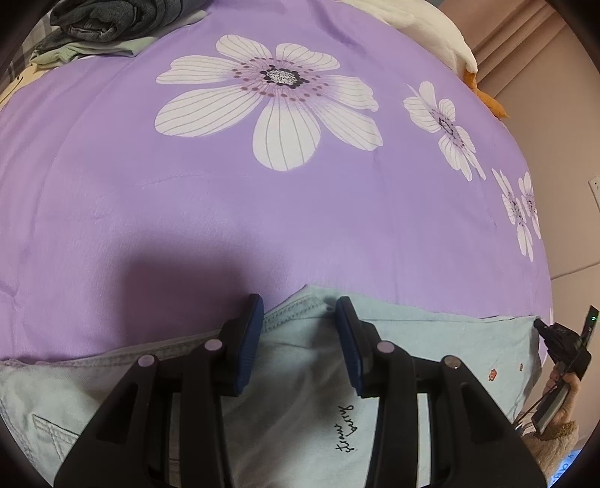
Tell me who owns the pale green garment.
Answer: Can't tell from the photo.
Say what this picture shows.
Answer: It shows black grippers at a pale green garment spread on a purple, flower-printed fabric surface, with folded clothes in the background.
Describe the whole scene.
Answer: A pale green denim-like garment lies across a purple fabric surface printed with large white flowers, with black gripper fingers in front of it. Folded clothes are piled at the top left, and a white item with an orange part sits near the top right. On the right, a hand holds a black device with another gripper at the garment's edge.
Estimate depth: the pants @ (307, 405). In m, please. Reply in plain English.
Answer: Depth: 0.096 metres.
